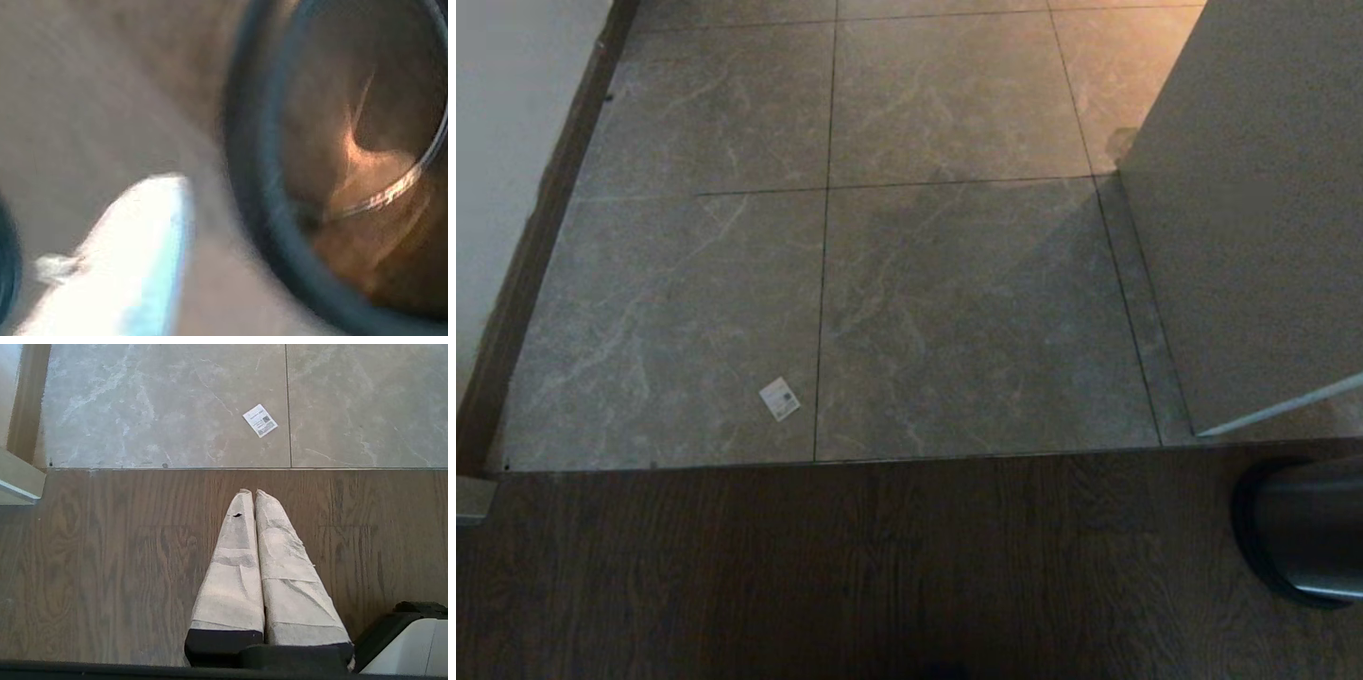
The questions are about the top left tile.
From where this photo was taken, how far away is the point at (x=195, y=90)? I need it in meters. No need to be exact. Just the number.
0.55

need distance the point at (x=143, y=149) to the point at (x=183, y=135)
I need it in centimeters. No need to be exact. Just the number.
4

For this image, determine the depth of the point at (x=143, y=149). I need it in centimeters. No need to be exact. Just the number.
55

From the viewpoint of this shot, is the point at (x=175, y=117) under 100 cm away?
Yes

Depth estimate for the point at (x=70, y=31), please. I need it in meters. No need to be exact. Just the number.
0.55

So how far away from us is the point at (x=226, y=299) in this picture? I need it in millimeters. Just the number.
575

